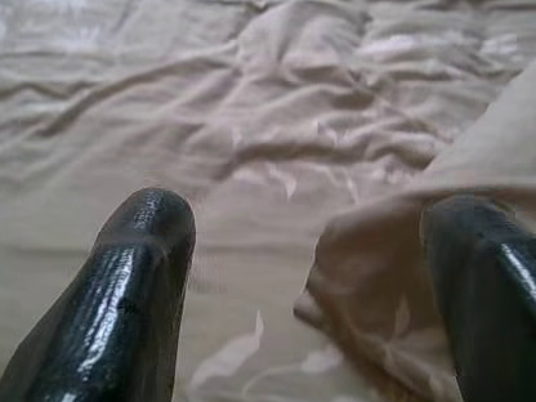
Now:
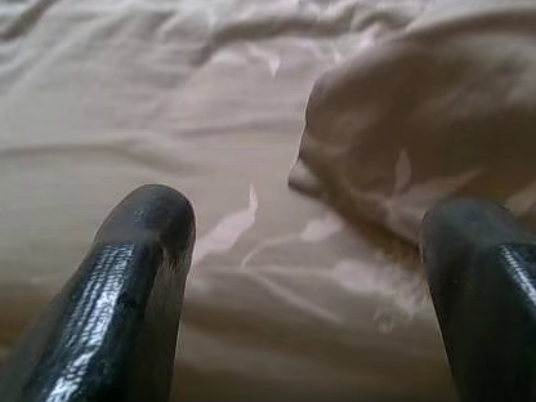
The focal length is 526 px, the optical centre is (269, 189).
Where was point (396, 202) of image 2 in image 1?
[394, 346]
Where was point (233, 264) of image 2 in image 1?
[235, 390]
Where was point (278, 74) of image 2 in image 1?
[294, 197]
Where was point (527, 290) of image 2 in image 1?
on the gripper
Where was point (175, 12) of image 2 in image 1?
[203, 125]
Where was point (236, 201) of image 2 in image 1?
[243, 324]
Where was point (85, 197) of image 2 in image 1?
hidden
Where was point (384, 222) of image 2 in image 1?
[381, 362]
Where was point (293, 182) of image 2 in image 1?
[298, 310]
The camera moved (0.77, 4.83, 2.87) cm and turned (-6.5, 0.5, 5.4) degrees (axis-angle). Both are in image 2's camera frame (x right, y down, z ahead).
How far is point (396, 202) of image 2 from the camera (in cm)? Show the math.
Match in image 1: (394, 346)
Lens distortion: small
Without the rotation = (394, 346) rotated by (6.5, -0.5, -5.4) degrees = (397, 271)
Disparity in y = 271 - 202 = 69 px
Pixels from centre = 271 - 189 = 82 px
Depth = (focal length · move down - pixels from centre · move ahead) / disparity = (526 · 4.83 - 82 · 2.87) / 69 = (2540.58 - 235.34) / 69 = 2305.24 / 69 = 33.4 cm
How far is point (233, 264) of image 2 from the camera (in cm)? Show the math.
Match in image 1: (235, 390)
Lens distortion: small
Without the rotation = (235, 390) rotated by (6.5, -0.5, -5.4) degrees = (247, 327)
Disparity in y = 327 - 264 = 63 px
Pixels from centre = 327 - 189 = 138 px
Depth = (focal length · move down - pixels from centre · move ahead) / disparity = (526 · 4.83 - 138 · 2.87) / 63 = (2540.58 - 396.06) / 63 = 2144.52 / 63 = 34.0 cm
